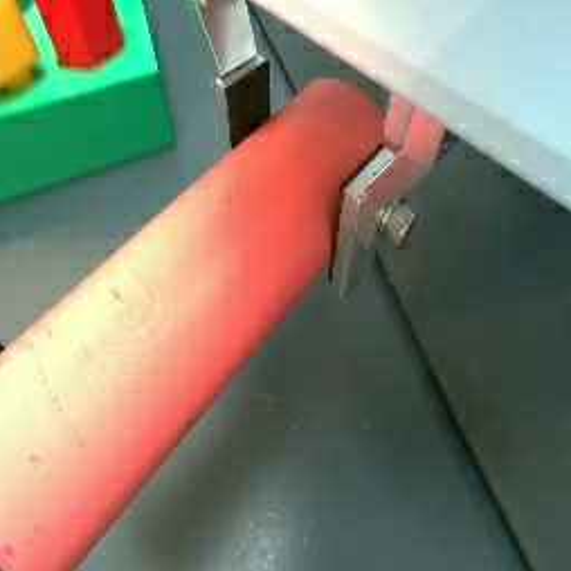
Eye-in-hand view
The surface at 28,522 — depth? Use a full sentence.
The camera depth at the surface at 28,522 is 3.4 inches.
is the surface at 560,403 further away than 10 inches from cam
Nope.
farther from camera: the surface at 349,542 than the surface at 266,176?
Yep.
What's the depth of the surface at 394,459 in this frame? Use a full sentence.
The picture puts the surface at 394,459 at a depth of 7.1 inches.
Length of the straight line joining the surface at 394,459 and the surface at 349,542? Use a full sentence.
The segment joining the surface at 394,459 and the surface at 349,542 has a length of 1.5 inches.
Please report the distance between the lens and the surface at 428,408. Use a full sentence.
The surface at 428,408 appears at a camera distance of 7.6 inches.
